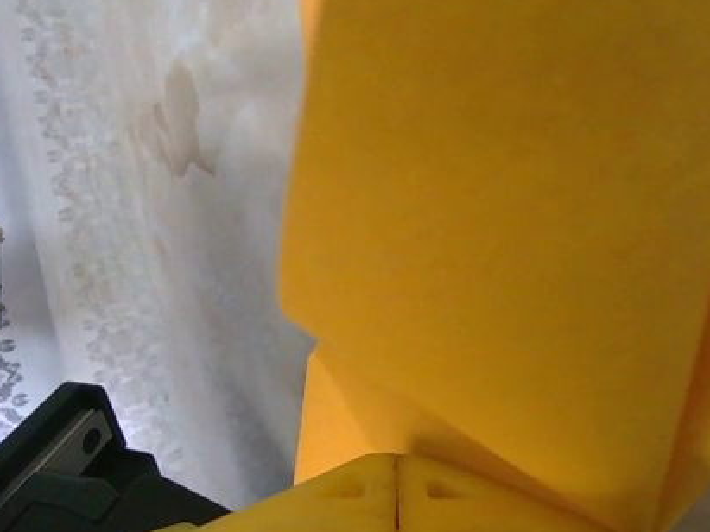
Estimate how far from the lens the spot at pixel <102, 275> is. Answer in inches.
~13.0 inches

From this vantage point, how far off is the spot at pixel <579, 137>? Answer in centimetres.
~6.0 centimetres

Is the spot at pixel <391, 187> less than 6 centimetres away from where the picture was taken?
no

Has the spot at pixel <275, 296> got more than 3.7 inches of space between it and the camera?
yes

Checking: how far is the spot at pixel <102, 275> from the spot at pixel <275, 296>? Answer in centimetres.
~21.7 centimetres

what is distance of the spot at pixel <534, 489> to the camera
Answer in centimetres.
~7.6 centimetres

